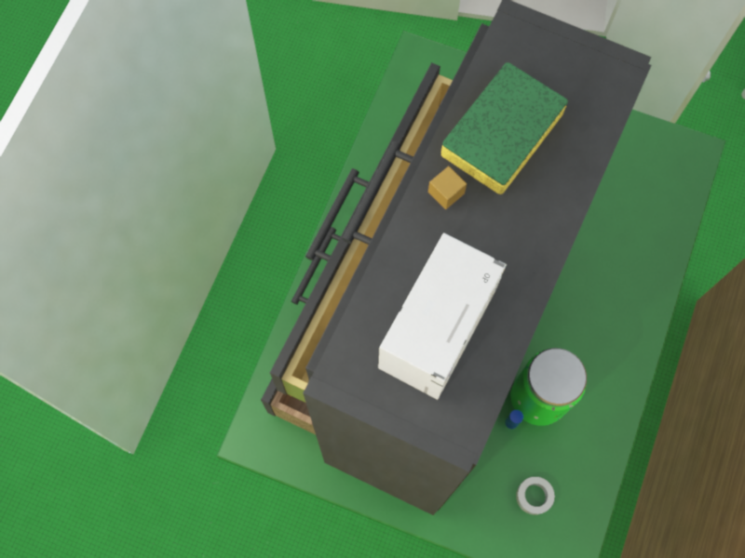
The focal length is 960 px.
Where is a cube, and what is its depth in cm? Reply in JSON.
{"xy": [447, 187], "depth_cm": 93.1}
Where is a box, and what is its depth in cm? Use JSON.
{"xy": [440, 315], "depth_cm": 83.4}
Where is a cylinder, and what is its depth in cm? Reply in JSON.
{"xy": [514, 419], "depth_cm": 132.6}
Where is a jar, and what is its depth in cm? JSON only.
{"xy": [548, 386], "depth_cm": 124.7}
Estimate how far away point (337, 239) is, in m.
1.39
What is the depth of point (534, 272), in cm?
93.1
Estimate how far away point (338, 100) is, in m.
2.30
